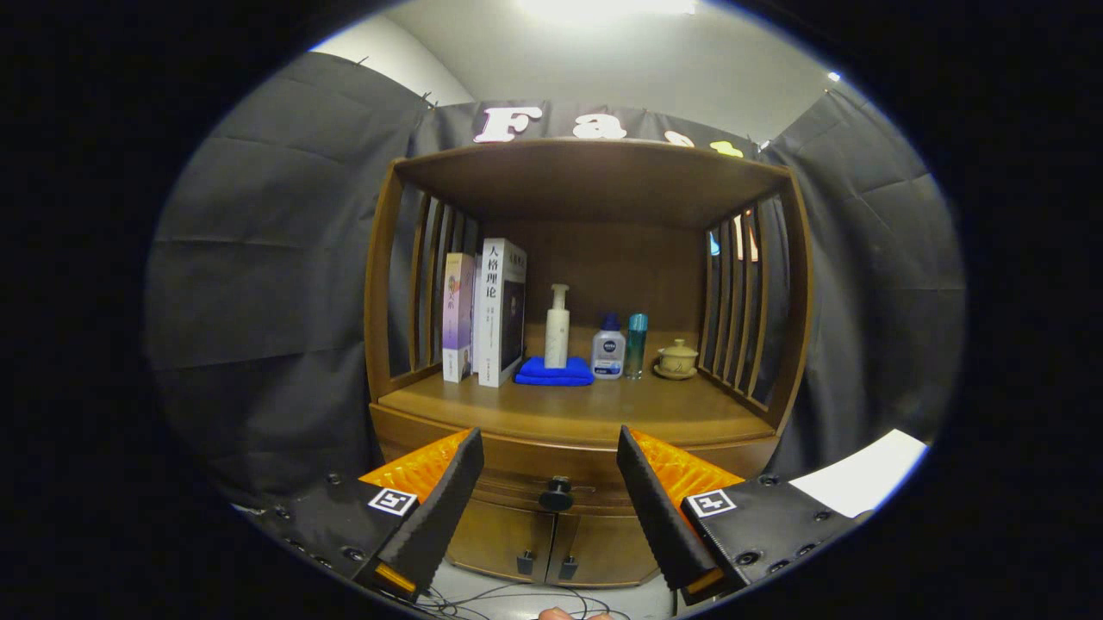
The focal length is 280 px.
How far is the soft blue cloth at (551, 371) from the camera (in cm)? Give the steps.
Real span ≈ 12.2 cm
Edge pixels: (518, 371), (589, 371)
Span in the image = 589 − 518 = 71 px
Depth = focal length × real span / span in the image = 280 × 12.2 / 71 = 48.1 cm
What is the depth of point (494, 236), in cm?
63.6
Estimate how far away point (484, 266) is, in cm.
43.2
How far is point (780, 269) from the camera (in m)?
0.823
